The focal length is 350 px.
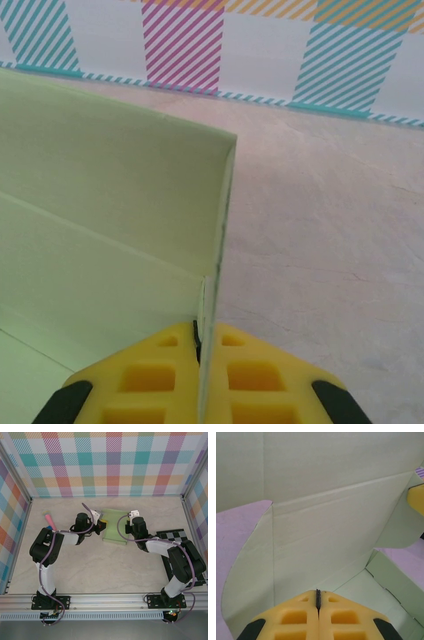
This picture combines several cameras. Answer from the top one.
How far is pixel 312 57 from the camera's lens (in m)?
0.367

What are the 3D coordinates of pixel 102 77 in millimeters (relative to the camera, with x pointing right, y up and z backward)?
(-136, 168, -424)

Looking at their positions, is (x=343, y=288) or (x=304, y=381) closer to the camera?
(x=304, y=381)

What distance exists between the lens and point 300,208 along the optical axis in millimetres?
290

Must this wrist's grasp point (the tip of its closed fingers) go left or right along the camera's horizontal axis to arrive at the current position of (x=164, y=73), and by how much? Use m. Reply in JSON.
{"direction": "left", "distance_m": 0.053}

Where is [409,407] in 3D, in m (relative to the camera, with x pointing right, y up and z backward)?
(0.112, -0.111, -0.200)

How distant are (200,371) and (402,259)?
0.809 ft

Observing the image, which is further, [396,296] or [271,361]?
[396,296]

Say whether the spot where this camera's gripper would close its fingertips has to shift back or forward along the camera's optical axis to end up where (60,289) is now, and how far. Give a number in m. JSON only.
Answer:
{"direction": "forward", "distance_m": 0.046}

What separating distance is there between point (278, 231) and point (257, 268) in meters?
0.039

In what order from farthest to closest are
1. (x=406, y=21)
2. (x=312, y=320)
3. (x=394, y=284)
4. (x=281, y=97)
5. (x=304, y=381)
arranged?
1. (x=281, y=97)
2. (x=406, y=21)
3. (x=394, y=284)
4. (x=312, y=320)
5. (x=304, y=381)

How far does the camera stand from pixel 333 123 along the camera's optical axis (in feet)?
1.211

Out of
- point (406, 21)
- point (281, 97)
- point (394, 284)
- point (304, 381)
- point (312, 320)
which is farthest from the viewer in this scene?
point (281, 97)

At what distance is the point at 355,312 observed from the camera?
235mm

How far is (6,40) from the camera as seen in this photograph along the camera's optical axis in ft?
1.341

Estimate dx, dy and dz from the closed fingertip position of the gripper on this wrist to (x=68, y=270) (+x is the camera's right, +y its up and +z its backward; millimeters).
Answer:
(-51, 13, -35)

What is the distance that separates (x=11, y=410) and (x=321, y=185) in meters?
0.275

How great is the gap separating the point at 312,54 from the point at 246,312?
0.281 metres

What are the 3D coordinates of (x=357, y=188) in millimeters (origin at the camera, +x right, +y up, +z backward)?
(127, 21, -310)

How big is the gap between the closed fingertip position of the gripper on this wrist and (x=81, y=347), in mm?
100

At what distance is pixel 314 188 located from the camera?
30.6 centimetres

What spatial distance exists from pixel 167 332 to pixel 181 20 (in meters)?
0.362

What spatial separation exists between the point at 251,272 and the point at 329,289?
0.179 ft

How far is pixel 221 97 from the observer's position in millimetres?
408

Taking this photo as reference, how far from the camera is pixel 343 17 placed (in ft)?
1.103

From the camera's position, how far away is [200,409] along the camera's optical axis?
0.180ft
